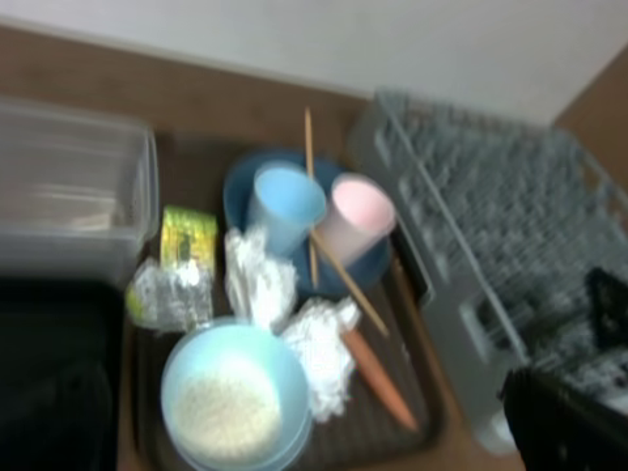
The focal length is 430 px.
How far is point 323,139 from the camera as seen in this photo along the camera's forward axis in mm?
680

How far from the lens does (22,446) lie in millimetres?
68

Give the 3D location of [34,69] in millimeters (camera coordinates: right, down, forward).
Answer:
(-352, -209, 524)

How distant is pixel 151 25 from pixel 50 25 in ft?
0.434

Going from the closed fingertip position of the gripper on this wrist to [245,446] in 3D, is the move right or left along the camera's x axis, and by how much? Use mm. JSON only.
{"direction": "left", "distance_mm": 53}

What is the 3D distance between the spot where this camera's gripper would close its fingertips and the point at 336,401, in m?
0.311

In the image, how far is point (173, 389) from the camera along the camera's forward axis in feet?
1.095

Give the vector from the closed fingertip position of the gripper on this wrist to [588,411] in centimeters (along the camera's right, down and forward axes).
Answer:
(4.8, -0.5, -2.5)

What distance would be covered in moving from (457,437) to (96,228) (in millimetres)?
427

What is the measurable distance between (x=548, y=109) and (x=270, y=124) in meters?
0.736

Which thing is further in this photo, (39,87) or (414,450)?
(39,87)

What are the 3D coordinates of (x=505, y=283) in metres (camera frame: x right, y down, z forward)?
(0.260, 0.065, 0.579)

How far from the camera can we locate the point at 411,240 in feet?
1.796

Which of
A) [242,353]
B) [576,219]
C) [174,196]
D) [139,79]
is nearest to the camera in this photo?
[242,353]

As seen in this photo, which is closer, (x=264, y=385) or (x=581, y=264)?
(x=264, y=385)

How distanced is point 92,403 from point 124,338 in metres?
0.303

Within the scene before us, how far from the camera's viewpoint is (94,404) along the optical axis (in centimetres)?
9.0

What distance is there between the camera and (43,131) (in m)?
0.367

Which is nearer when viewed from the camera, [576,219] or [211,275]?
[211,275]

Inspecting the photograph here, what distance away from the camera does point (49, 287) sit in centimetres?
33.6

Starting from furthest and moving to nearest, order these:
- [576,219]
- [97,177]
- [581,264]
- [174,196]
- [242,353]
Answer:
[576,219] > [581,264] > [174,196] > [97,177] > [242,353]

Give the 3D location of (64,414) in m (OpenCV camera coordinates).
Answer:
(-0.047, 0.034, 0.079)

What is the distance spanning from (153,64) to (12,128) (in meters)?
0.316

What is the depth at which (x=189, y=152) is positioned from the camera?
1.777 ft

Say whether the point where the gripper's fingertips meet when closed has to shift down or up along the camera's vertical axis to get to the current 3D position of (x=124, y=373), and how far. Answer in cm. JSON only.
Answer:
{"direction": "down", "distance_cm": 8.1}

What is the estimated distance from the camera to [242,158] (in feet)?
1.879

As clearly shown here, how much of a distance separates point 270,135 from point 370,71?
277mm
